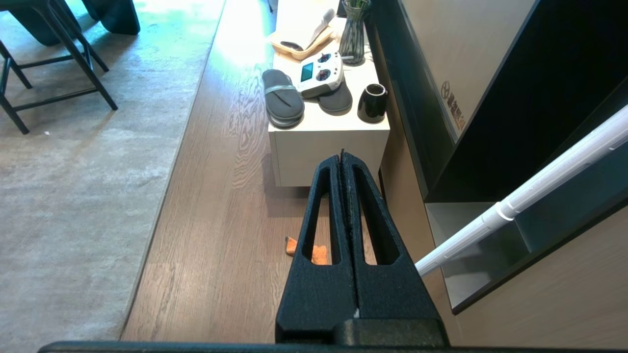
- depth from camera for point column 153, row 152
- About 1427 mm.
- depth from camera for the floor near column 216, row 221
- About 1226 mm.
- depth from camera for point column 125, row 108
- About 1602 mm.
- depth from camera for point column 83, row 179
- About 1330 mm.
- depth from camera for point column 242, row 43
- About 1993 mm.
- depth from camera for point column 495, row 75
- About 543 mm.
